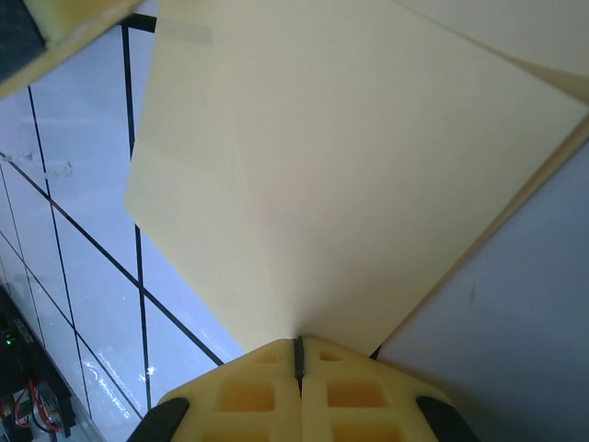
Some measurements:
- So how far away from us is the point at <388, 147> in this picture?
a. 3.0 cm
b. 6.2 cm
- b. 6.2 cm
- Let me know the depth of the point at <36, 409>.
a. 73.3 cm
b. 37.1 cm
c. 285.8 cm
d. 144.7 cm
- b. 37.1 cm
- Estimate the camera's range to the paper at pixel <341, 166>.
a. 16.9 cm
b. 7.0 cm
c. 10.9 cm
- b. 7.0 cm
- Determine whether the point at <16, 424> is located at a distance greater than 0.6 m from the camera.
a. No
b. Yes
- a. No
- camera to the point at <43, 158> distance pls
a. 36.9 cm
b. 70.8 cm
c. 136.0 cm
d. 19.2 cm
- d. 19.2 cm
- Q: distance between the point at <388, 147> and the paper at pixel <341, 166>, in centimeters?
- 1.0 cm.
